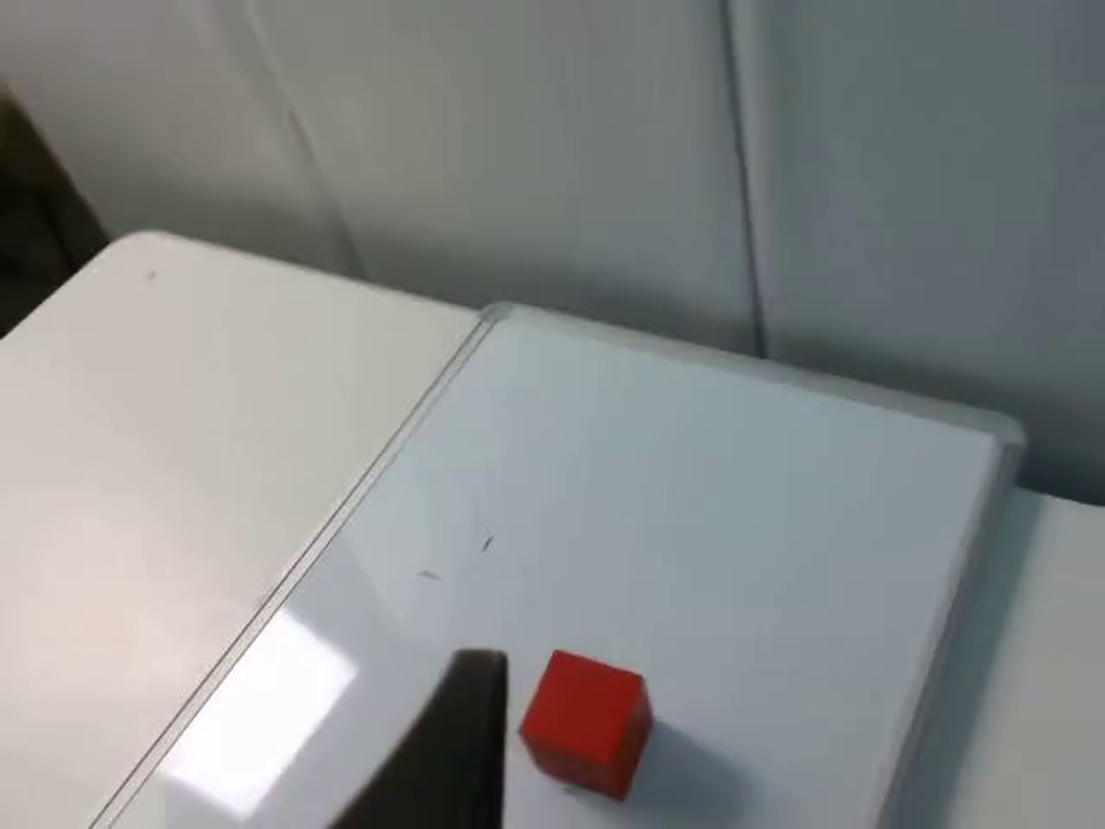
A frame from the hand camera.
Q1. Assuming the whiteboard near (743, 531) stays put, should the red cube near (584, 729) be carried down or up in the picture to reach it?
A1. up

Q2. With the gripper camera fixed, should the whiteboard near (743, 531) be shifted right or left to centre it horizontally?
A2. left

Q3. If the gripper fingers can only open to 5 centimetres, is the red cube near (584, 729) too wide to fit between them?
A3. yes

